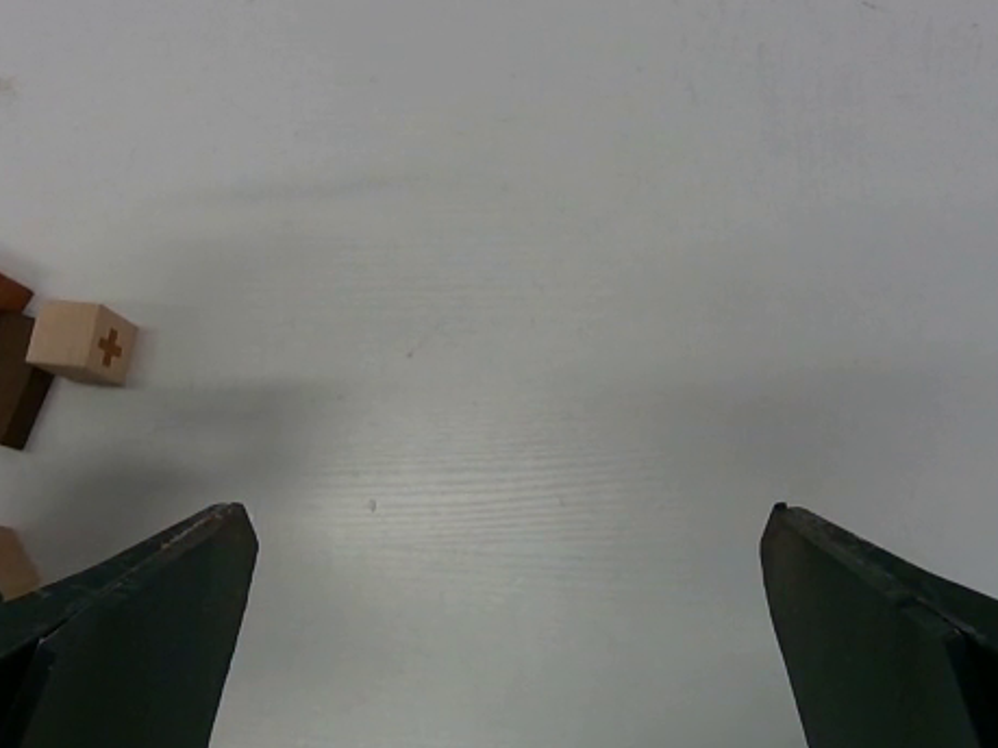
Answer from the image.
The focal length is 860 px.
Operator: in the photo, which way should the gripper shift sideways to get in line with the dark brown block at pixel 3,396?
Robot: Left
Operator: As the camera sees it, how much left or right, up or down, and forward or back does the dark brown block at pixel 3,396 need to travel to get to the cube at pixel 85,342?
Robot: 4.5 centimeters right, 2.3 centimeters up and 1.5 centimeters back
